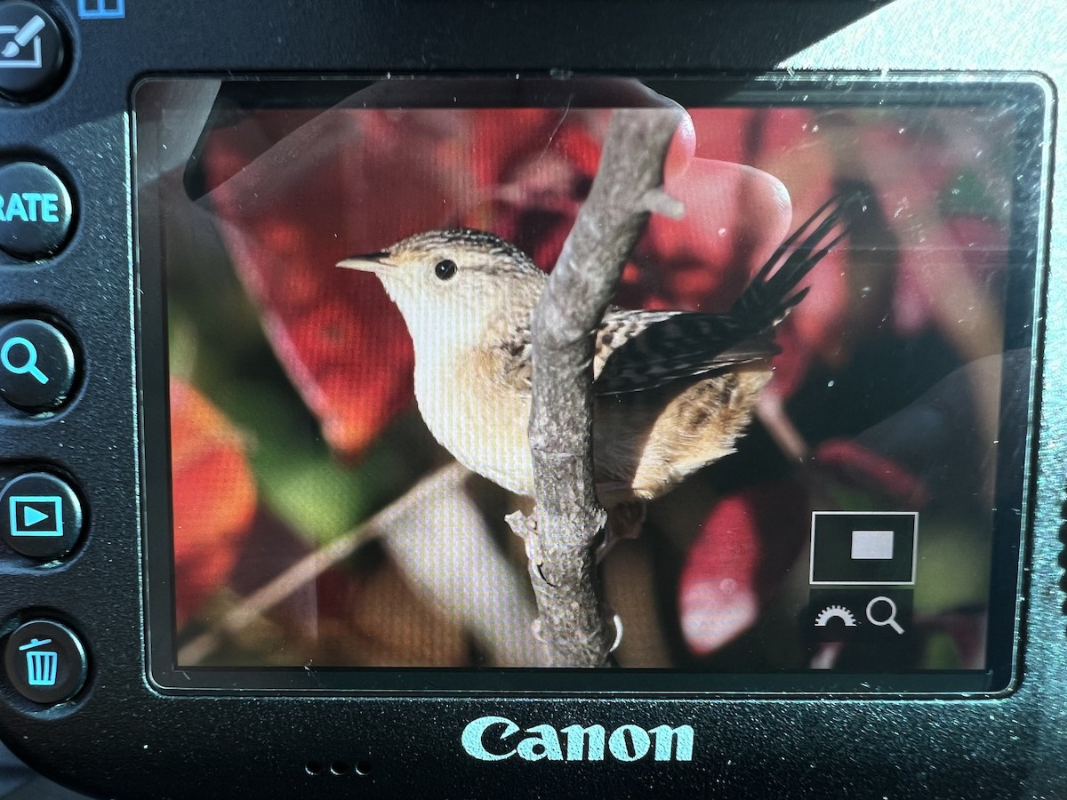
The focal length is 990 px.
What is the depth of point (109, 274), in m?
0.082
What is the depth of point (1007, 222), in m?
0.081
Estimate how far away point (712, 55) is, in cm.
8.0
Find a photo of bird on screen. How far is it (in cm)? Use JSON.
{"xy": [649, 411], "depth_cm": 8.3}
